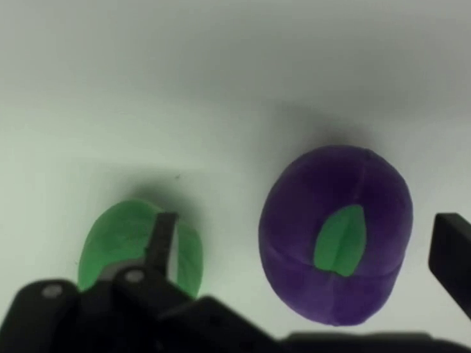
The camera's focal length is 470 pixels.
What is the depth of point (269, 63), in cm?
23.3
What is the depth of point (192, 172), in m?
0.251
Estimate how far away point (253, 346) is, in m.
0.085
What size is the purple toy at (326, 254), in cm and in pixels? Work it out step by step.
Actual size ~ 7.4 cm
Edge pixels: (309, 318), (357, 148)
Size in the image = sqrt((357 - 309)**2 + (318 - 148)**2) = 177 px
